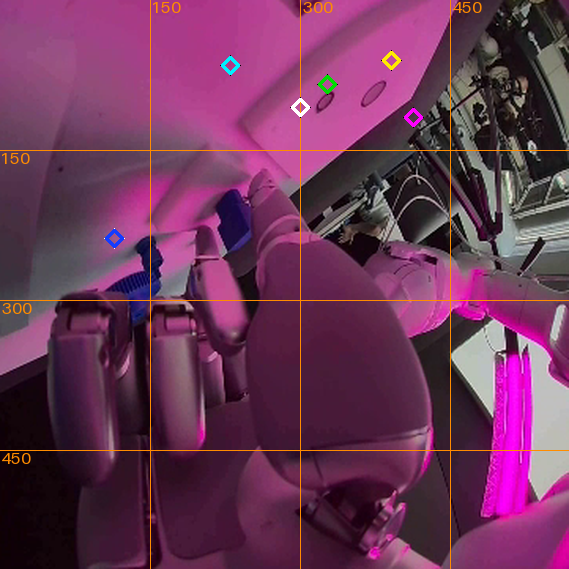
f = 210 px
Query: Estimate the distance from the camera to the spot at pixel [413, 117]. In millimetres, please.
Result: 278
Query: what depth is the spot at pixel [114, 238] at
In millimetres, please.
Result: 89
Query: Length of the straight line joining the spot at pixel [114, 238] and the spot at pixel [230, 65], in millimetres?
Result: 90
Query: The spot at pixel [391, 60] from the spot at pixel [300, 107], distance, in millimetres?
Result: 71
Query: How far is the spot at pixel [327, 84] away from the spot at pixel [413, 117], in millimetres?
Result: 308
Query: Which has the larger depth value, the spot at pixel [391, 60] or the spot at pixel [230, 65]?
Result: spot at pixel [391, 60]
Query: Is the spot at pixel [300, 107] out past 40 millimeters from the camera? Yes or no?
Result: yes
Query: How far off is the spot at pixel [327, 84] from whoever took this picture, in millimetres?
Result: 86
